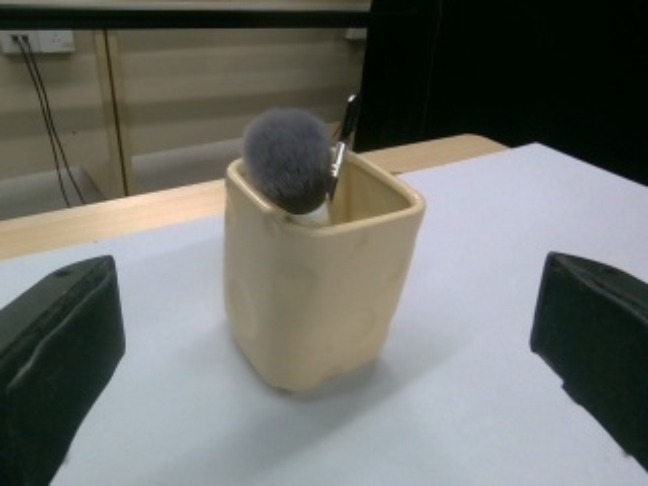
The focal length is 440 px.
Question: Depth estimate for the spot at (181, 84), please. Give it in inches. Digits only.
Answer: 54.6

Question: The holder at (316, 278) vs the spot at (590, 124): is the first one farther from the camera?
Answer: Nope.

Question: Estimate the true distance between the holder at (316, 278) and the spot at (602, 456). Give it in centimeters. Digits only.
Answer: 18.3

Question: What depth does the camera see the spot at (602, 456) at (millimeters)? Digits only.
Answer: 241

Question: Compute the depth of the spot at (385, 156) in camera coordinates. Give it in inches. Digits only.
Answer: 23.7

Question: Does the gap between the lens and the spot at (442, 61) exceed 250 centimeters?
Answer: Nope.

